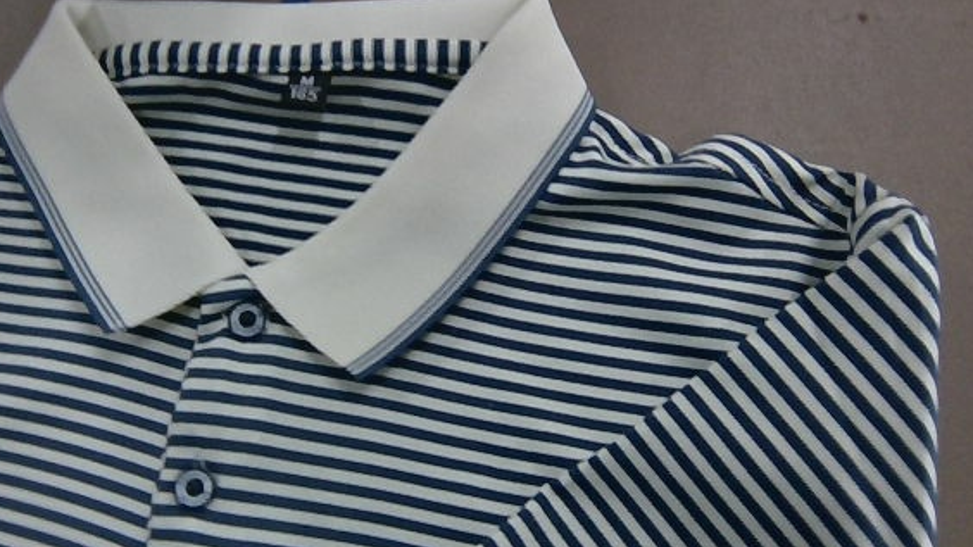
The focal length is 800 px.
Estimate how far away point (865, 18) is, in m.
0.258
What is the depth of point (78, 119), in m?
0.250
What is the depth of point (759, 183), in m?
0.236
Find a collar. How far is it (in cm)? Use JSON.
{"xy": [363, 283], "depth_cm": 23.6}
